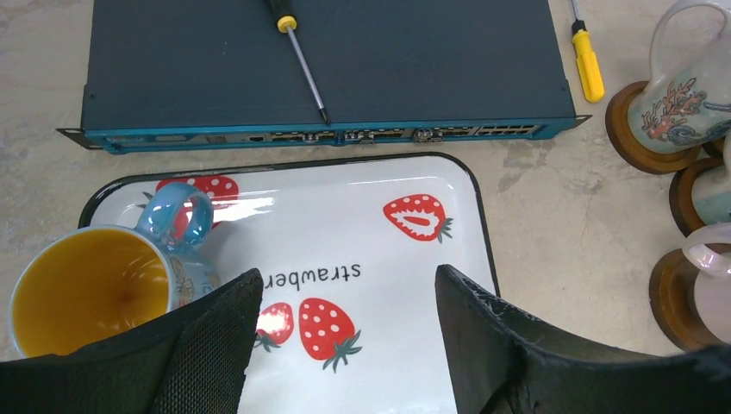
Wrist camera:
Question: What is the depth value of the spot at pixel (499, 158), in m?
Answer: 0.387 metres.

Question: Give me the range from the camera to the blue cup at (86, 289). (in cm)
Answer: 25.0 centimetres.

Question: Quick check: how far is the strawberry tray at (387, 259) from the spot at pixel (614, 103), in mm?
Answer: 311 millimetres.

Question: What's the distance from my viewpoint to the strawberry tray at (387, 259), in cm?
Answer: 34.4 centimetres.

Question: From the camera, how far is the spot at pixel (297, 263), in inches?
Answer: 13.2 inches.

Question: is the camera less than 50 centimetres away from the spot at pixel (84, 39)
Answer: Yes.

